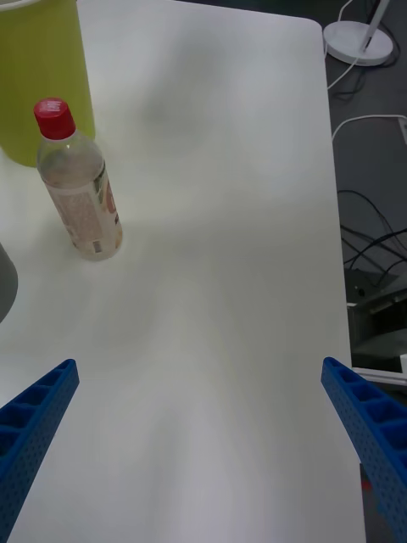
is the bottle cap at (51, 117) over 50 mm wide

no

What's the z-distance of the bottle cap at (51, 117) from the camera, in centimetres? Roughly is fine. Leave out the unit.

29

